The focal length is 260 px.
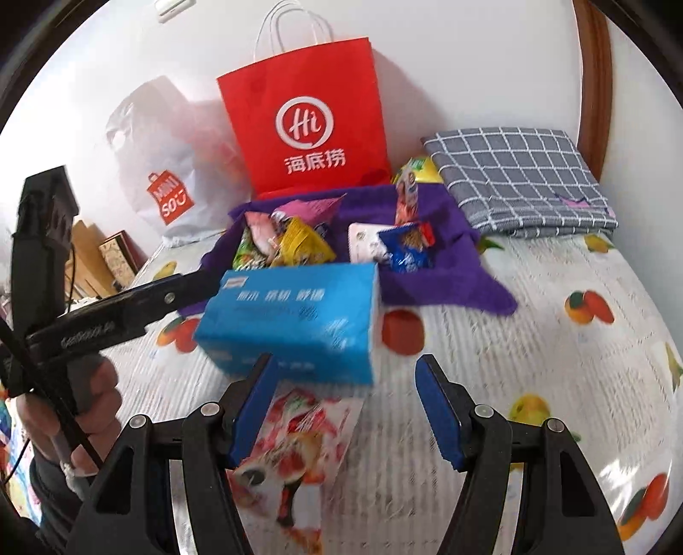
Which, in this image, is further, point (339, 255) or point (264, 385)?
point (339, 255)

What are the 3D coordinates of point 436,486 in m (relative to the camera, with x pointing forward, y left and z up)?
(0.136, -0.061, -0.134)

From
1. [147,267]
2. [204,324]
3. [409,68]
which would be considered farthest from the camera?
[147,267]

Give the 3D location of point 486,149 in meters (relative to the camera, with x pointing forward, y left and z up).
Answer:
(0.359, -0.241, 0.242)

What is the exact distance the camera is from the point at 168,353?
26.0 centimetres

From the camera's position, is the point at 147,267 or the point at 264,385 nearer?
the point at 264,385

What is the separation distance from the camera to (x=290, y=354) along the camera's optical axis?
18.7cm

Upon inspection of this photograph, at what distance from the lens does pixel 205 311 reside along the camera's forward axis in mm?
215

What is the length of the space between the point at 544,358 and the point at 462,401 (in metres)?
0.175

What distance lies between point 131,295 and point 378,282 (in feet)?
0.607

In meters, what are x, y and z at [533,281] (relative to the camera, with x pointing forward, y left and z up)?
(0.245, -0.213, 0.009)

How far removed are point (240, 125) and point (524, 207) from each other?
435 mm

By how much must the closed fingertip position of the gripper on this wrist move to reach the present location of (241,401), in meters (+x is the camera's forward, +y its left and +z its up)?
(-0.051, 0.036, -0.001)

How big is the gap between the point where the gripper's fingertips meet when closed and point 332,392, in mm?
90

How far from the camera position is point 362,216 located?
15.00 inches

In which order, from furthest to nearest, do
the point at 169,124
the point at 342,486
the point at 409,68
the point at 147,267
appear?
the point at 147,267 > the point at 409,68 > the point at 169,124 > the point at 342,486

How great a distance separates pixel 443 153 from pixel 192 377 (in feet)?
1.547

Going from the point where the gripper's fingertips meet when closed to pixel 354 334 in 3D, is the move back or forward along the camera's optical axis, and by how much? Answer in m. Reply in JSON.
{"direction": "forward", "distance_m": 0.045}

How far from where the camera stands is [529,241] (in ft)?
0.967

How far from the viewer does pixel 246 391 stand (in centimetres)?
8.3

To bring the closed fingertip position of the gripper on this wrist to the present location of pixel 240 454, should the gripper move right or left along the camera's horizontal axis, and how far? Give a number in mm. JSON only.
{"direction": "left", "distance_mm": 34}

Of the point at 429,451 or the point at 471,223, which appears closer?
the point at 429,451

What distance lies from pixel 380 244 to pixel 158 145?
0.380 meters

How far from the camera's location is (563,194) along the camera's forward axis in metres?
0.309

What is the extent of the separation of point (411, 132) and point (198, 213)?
410mm

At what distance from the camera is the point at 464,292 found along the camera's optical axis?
0.229 meters
